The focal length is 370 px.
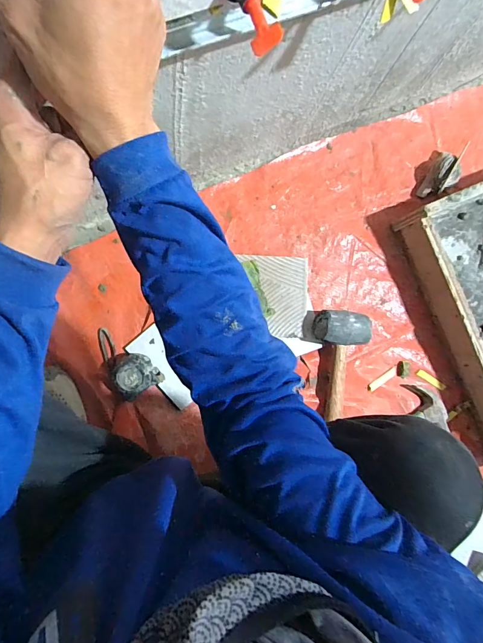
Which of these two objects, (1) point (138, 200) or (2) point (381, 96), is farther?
(2) point (381, 96)

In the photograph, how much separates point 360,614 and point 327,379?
49.5 centimetres

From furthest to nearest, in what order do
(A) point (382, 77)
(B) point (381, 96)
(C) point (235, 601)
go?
(B) point (381, 96) → (A) point (382, 77) → (C) point (235, 601)

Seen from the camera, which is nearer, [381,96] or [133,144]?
[133,144]

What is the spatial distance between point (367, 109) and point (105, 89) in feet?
2.04

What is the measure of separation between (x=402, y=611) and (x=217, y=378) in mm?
190

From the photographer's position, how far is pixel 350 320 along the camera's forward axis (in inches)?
25.36

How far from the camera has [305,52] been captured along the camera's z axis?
454 millimetres

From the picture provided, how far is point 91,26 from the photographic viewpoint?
0.616 feet

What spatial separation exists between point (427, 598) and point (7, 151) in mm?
351

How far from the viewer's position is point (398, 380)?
2.388ft

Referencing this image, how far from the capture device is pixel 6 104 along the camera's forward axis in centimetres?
22.2

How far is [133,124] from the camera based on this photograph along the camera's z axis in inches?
9.04

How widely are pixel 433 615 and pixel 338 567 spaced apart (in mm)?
52

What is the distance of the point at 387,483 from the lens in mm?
293

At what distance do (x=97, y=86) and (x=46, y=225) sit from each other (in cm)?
8.6

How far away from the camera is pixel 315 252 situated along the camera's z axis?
0.71m

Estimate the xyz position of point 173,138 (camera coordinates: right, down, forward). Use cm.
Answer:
(-9.4, -25.5, 51.3)

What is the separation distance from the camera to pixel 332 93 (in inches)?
22.63

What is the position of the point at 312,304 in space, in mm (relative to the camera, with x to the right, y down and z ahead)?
(135, -33, 698)

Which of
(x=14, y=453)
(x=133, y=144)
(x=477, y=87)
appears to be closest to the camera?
(x=133, y=144)

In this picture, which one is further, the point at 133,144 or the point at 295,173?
the point at 295,173

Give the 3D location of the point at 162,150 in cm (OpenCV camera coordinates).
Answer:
(-5.3, -11.5, 24.9)
